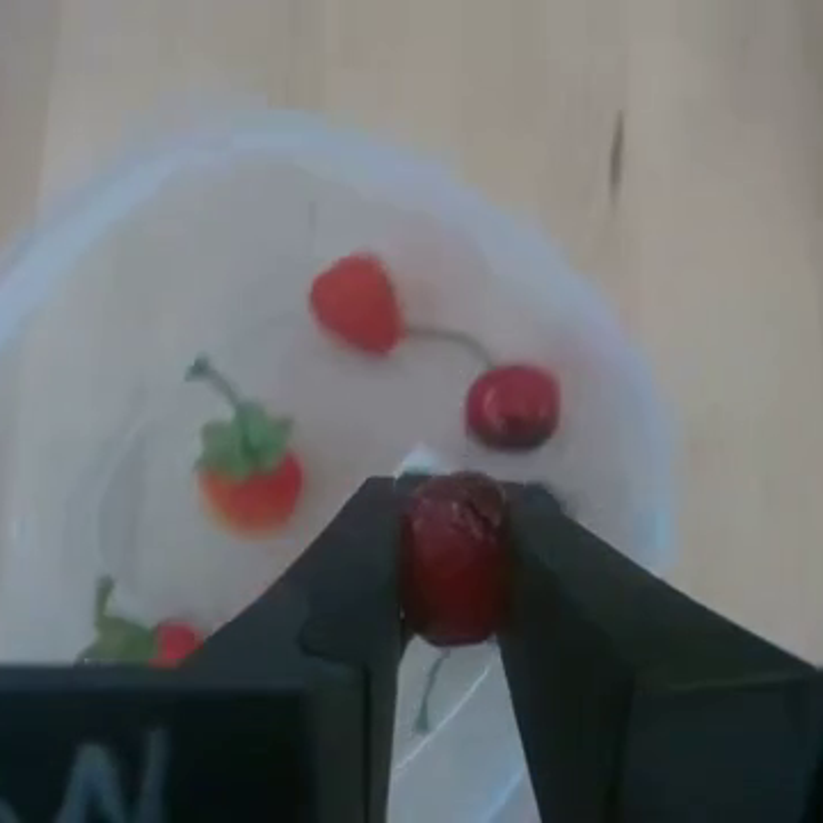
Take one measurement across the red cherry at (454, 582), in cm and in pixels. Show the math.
True size ~ 2.3 cm
Edge pixels: (454, 474), (454, 643)
Size in the image = 643 - 474 = 169 px
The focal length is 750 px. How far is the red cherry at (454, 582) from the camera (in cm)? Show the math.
Distance from the camera = focal length * true size / size in the image = 750 * 2.3 / 169 = 10.2 cm
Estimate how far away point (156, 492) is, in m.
0.223
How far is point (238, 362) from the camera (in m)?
0.222
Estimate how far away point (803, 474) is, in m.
0.200
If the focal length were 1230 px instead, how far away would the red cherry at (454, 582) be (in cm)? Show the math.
Distance from the camera = focal length * true size / size in the image = 1230 * 2.3 / 169 = 16.7 cm
